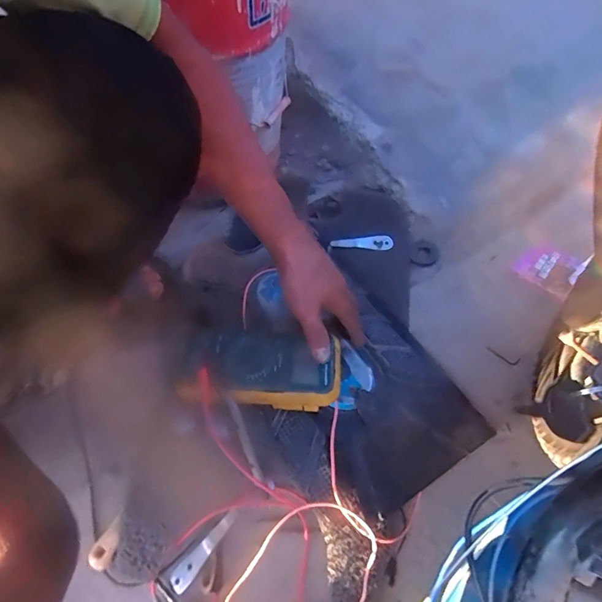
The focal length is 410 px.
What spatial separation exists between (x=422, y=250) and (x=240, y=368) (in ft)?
1.235

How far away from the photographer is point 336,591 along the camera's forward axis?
43.1cm

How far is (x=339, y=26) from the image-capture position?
116.1 centimetres

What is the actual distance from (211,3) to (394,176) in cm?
39.5

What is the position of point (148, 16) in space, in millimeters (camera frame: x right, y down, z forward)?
(-126, -235, 340)

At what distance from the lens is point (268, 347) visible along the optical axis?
0.493 meters

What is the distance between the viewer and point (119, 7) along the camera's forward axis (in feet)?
1.017

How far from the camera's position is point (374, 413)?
1.630ft

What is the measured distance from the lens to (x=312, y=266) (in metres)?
0.457

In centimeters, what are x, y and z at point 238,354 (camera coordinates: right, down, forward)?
(-7.5, 6.4, 49.4)

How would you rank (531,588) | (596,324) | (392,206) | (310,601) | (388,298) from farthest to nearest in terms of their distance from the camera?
(392,206)
(388,298)
(310,601)
(596,324)
(531,588)

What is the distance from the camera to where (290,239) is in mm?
441

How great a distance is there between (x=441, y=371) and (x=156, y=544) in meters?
0.398

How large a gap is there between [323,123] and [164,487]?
66.7cm

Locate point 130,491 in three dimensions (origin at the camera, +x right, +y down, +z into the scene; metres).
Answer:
(-0.193, 0.216, 0.467)

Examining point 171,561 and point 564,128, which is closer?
point 171,561

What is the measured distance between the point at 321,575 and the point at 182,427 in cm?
22.9

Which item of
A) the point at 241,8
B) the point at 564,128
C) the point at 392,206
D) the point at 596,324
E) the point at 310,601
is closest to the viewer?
the point at 596,324

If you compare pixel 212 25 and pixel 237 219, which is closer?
pixel 212 25

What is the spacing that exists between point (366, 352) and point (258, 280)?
0.628 feet

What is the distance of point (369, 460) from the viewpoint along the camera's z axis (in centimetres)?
46.9

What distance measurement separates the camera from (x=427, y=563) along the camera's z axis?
453mm

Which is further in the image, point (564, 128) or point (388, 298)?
point (564, 128)
